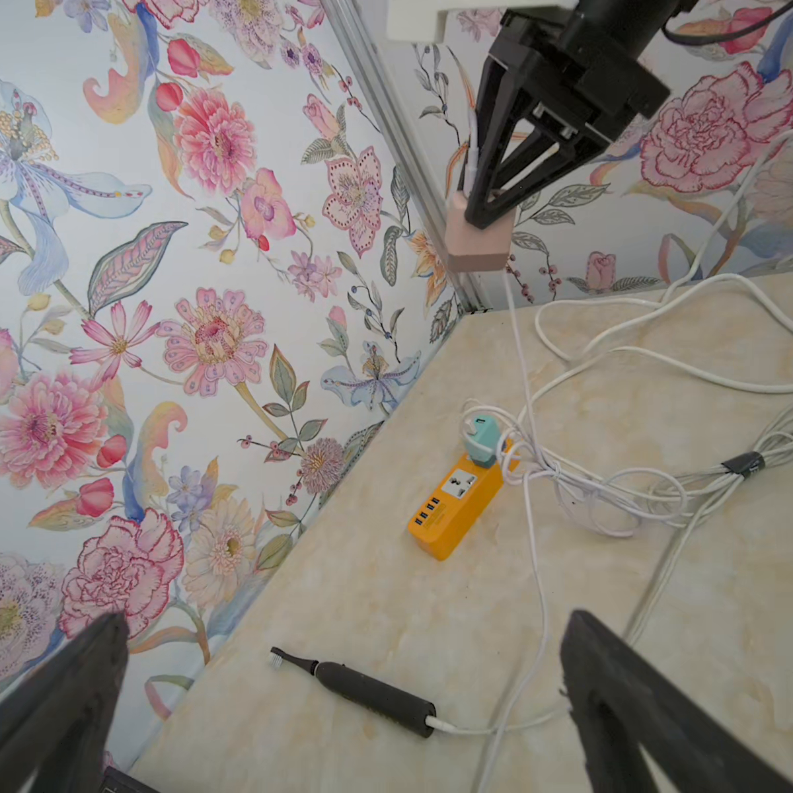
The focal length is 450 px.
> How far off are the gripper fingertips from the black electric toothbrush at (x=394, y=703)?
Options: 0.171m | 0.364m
0.364m
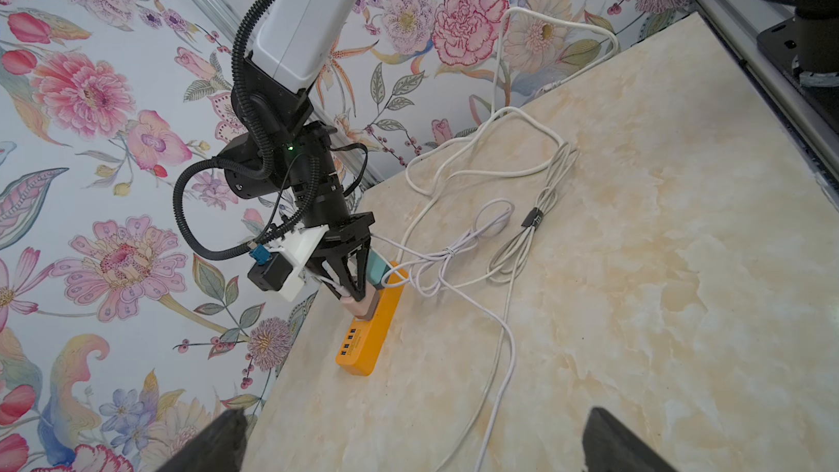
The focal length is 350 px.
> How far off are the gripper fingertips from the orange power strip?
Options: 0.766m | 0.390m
0.390m
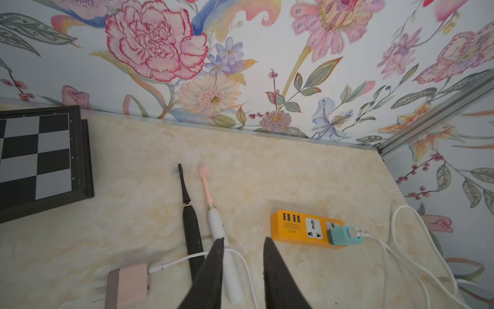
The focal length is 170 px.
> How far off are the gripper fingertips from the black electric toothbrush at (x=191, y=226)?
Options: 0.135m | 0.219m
0.219m
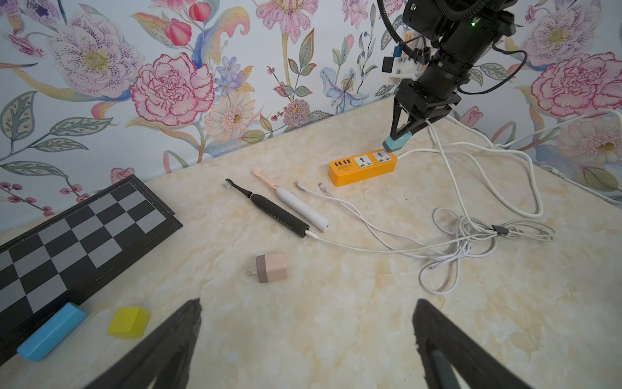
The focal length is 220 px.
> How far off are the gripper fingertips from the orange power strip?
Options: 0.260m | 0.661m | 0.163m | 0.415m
0.415m
